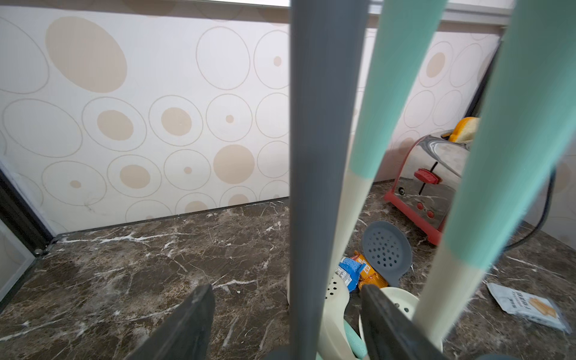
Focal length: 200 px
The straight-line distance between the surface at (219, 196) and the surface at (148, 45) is 34 cm.
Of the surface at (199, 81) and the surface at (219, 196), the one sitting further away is the surface at (219, 196).
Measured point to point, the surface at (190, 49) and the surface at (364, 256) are 50 cm apart.
